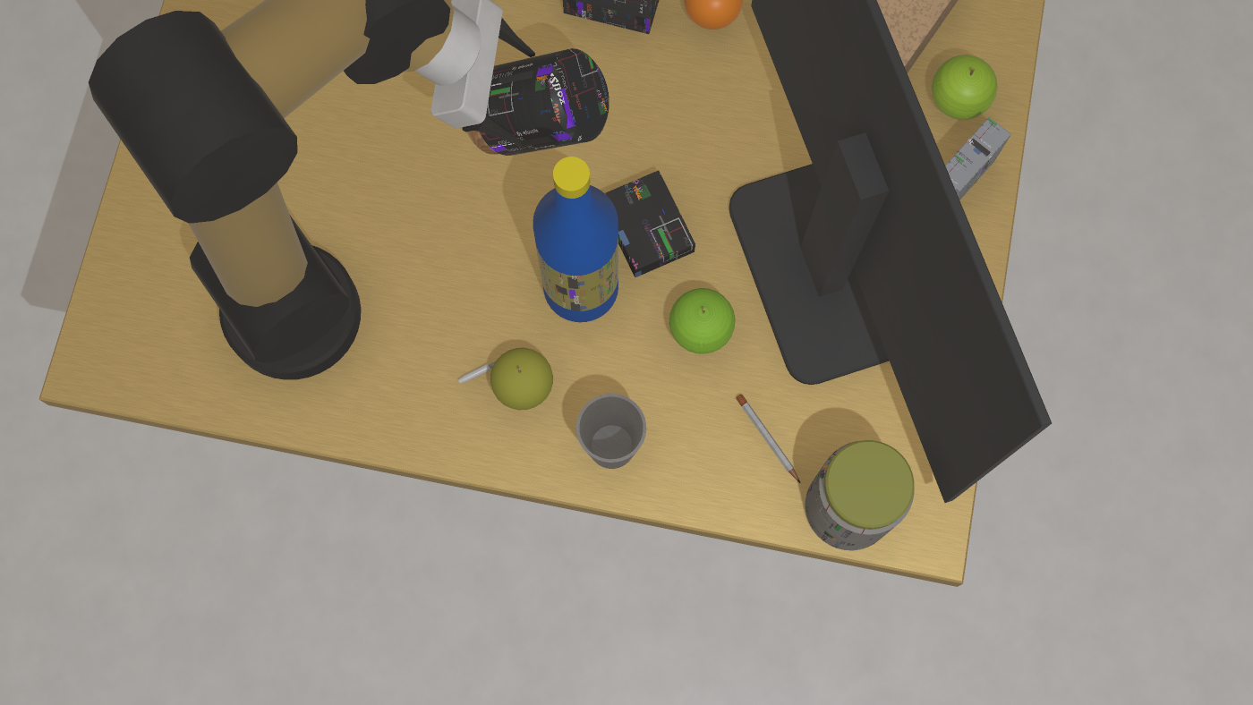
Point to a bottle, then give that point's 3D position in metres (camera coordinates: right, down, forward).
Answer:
[577,244], at (-0.042, -0.094, 1.300)

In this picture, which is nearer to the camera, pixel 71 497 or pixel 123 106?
pixel 123 106

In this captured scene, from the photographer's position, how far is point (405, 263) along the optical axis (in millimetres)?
1514

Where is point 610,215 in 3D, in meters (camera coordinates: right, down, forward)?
(-0.014, -0.121, 1.315)

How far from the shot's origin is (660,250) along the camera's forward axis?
149.1 centimetres

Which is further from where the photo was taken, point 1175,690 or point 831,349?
point 1175,690

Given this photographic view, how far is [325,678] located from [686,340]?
0.940 metres

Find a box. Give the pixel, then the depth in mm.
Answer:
(976, 156), 1469 mm

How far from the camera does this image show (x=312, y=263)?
4.495 ft

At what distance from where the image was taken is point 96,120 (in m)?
2.325

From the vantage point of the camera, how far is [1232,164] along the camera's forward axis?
2.312 meters

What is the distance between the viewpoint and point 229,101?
1.029m

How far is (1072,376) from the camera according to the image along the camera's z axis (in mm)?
2222

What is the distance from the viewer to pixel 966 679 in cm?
210.5

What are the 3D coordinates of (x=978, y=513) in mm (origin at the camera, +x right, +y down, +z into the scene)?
(511, 233, 2167)

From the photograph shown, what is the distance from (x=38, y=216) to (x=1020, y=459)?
60.01 inches

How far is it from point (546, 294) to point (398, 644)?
2.730ft

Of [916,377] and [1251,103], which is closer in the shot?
[916,377]

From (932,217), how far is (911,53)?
0.412 meters
